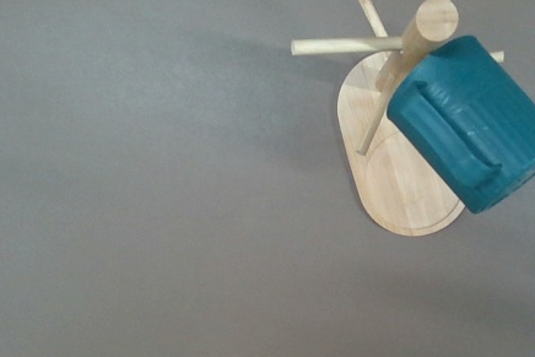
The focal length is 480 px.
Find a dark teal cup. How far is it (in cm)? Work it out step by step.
Location: (463, 112)
Endpoints: (419, 63), (524, 181)
Size in the image = √((524 − 419)² + (181 − 63)²) = 158 px
Real size ≈ 10.0 cm
Distance = focal length × real size / size in the image = 480 × 10.0 / 158 = 30.4 cm
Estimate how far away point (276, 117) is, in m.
0.563
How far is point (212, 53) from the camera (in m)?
0.551
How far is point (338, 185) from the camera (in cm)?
57.6
